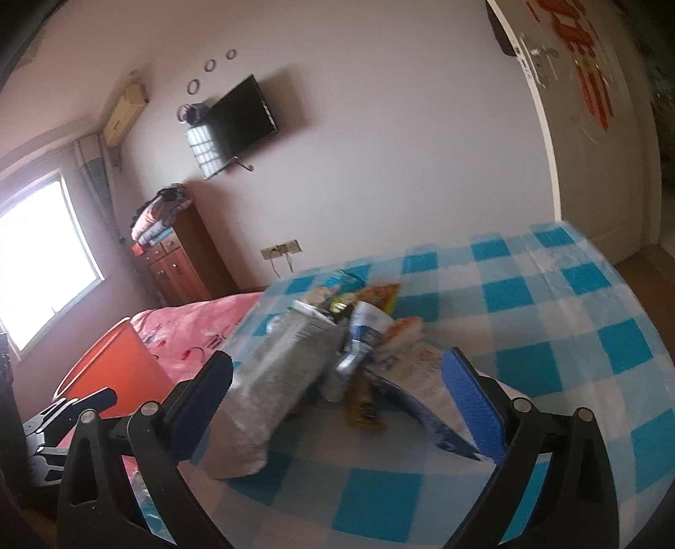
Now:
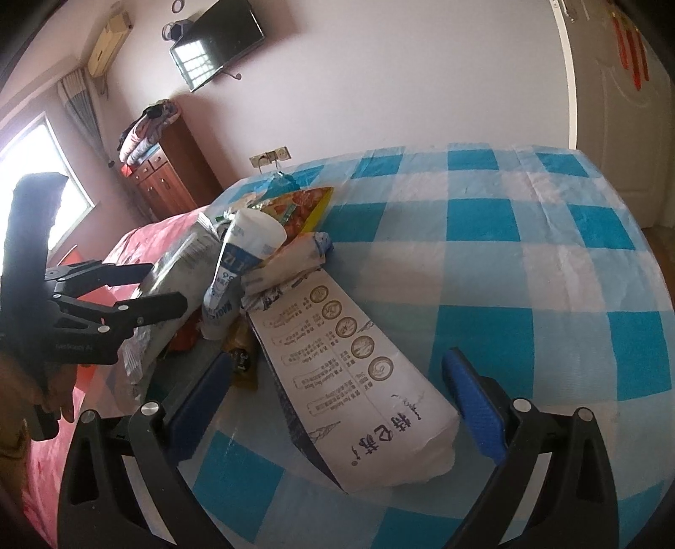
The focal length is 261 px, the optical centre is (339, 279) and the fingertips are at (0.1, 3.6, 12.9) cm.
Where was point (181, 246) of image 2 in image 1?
[288, 328]
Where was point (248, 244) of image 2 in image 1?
[378, 326]
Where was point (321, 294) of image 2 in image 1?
[427, 355]
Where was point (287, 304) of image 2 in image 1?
[406, 365]
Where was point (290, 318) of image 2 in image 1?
[411, 373]
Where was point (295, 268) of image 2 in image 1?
[410, 340]
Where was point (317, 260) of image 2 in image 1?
[423, 334]
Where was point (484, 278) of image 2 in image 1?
[517, 330]
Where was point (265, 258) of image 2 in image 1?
[391, 336]
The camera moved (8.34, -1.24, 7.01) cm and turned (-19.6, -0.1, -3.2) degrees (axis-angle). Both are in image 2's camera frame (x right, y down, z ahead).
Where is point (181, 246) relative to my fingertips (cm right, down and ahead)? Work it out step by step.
Match in image 1: (288, 328)
Lens distortion: too large to triangulate
Depth by eye ≈ 17.4 cm
Right of the camera ≈ -12.3 cm
Down from the camera ≈ -2.6 cm
From the fingertips = (right, down, depth) - fingertips = (-12.3, -2.6, 17.4) - (0.1, 3.6, 12.9) = (-12.4, -6.2, 4.5) cm
Between the fingers? no
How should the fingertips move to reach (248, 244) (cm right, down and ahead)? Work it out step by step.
Match in image 1: (378, 326)
Lens distortion: small
Without the rotation = (378, 326) rotated by (19.6, 0.1, 3.2) degrees = (378, 238)
Parallax in x = 378 - 248 = 130 px
Pixels from centre = 378 - 339 = 39 px
Depth = (focal length × move right - pixels from centre × move ahead) / parallax = (261 × 8.34 - 39 × 7.01) / 130 = (2176.74 - 273.39) / 130 = 1903.35 / 130 = 14.6 cm
Right of the camera ≈ -5.4 cm
Down from the camera ≈ -2.1 cm
From the fingertips = (right, down, depth) - fingertips = (-5.4, -2.1, 14.6) - (0.1, 3.6, 12.9) = (-5.5, -5.7, 1.7) cm
Between the fingers? no
